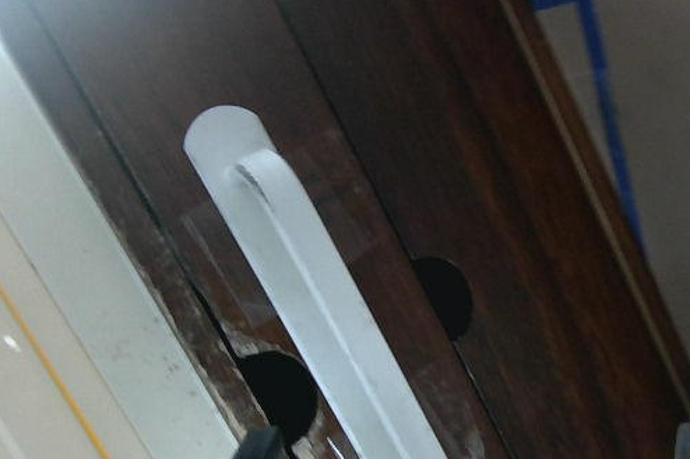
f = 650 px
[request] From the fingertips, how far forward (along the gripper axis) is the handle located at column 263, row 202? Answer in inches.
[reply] 2.6 inches
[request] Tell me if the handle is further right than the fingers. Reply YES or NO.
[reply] NO
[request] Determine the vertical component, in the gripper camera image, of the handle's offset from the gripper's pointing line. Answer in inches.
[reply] up: 1.9 inches
